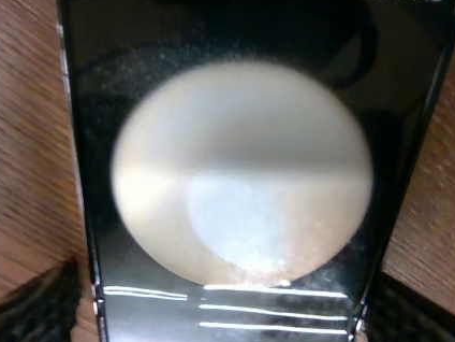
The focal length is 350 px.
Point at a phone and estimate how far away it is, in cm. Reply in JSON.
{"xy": [349, 30], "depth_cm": 6.4}
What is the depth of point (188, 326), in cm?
9.8
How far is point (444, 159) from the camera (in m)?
0.081
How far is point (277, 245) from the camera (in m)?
0.081
